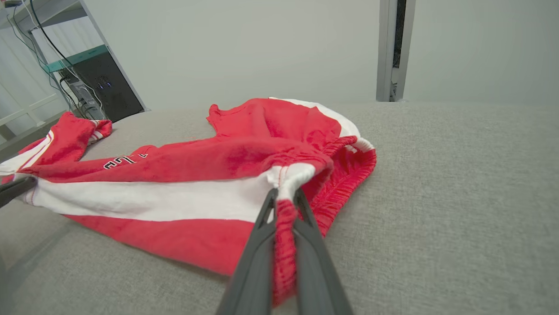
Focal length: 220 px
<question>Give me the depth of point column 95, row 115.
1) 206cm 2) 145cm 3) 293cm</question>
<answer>2</answer>
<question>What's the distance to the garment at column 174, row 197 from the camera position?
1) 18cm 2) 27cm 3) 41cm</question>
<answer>1</answer>
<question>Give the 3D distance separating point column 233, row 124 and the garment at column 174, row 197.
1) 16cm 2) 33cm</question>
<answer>1</answer>
